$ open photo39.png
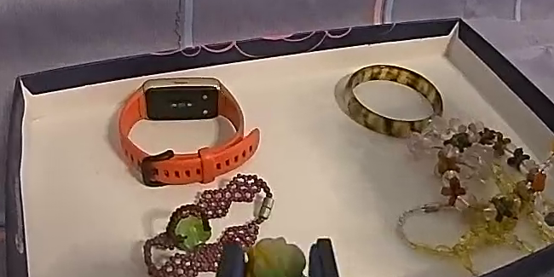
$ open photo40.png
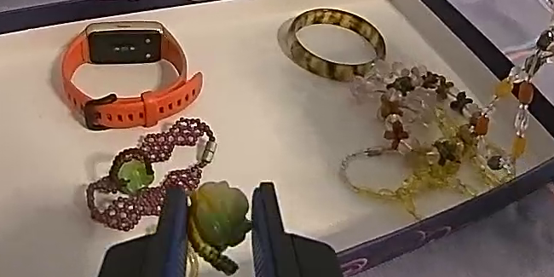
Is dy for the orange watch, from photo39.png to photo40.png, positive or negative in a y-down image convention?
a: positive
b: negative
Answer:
b
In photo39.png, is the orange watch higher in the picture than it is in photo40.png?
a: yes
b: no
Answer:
b
